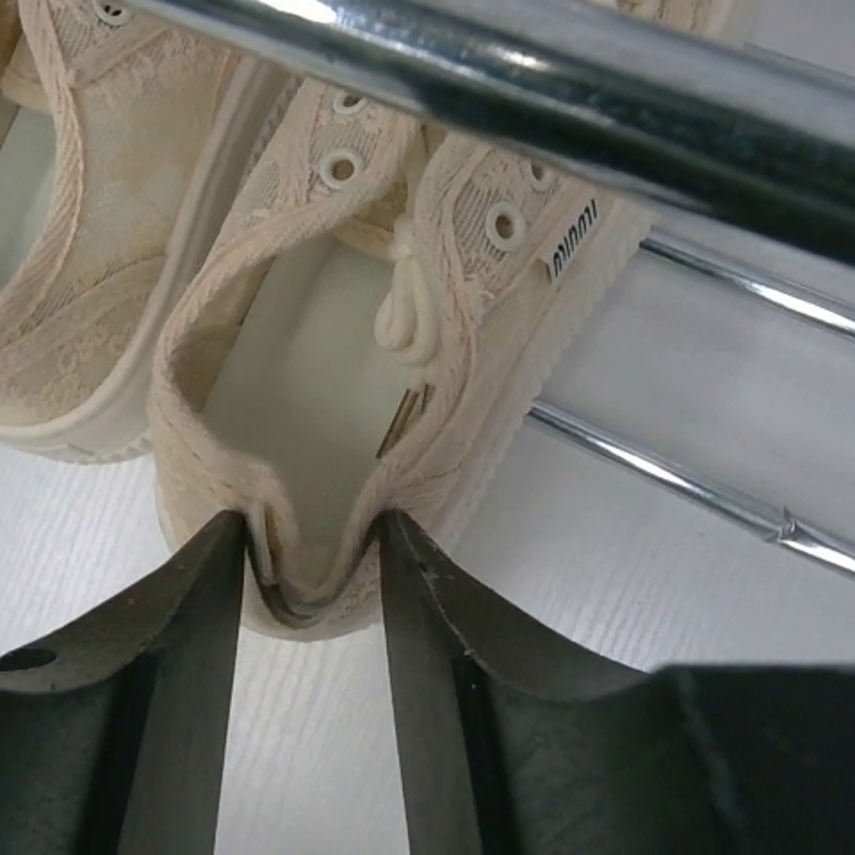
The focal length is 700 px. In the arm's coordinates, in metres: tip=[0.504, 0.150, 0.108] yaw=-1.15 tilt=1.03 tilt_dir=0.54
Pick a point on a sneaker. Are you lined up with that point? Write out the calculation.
Sneaker: pixel (398, 280)
Spot straight below the gripper: (311, 527)
Error right in the image: about 0.020 m
Error up in the image: about 0.048 m
Image right, in the arm's axes = (cos(yaw), sin(yaw)) = (cos(-1.15), sin(-1.15)) = (0.408, -0.913)
Image up, in the arm's axes = (-sin(yaw), cos(yaw)) = (0.913, 0.408)
Move = error right * image right + error up * image up = 0.020 * (0.408, -0.913) + 0.048 * (0.913, 0.408) = (0.052, 0.001) m
New position = tip + move = (0.504, 0.150) + (0.052, 0.001) = (0.556, 0.151) m
Distance to move = sqrt(0.052^2 + 0.001^2) = 0.052 m
Lined up (within 0.02 m)? 0.052 >= 0.02, so no
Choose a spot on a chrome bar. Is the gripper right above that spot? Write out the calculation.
Chrome bar: pixel (775, 524)
Spot straight below the gripper: (311, 527)
Error right in the image: about 0.123 m
Error up in the image: about 0.001 m
Image right, in the arm's axes = (cos(yaw), sin(yaw)) = (cos(-1.15), sin(-1.15)) = (0.408, -0.913)
Image up, in the arm's axes = (-sin(yaw), cos(yaw)) = (0.913, 0.408)
Move = error right * image right + error up * image up = 0.123 * (0.408, -0.913) + 0.001 * (0.913, 0.408) = (0.051, -0.112) m
New position = tip + move = (0.504, 0.150) + (0.051, -0.112) = (0.555, 0.038) m
Distance to move = sqrt(0.051^2 + (-0.112)^2) = 0.123 m
Lined up (within 0.02 m)? 0.123 >= 0.02, so no
